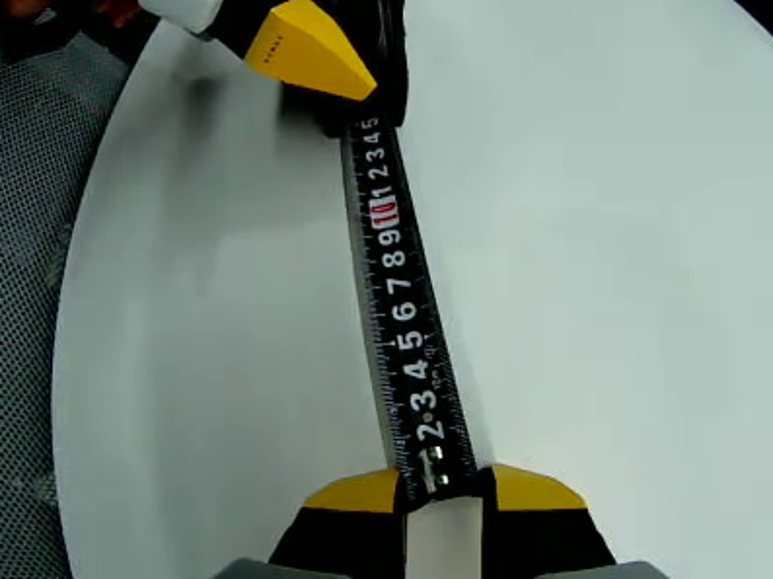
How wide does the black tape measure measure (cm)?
The real width of the black tape measure is roughly 2.2 cm.
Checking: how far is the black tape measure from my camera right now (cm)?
The depth at the black tape measure is 11.7 cm.
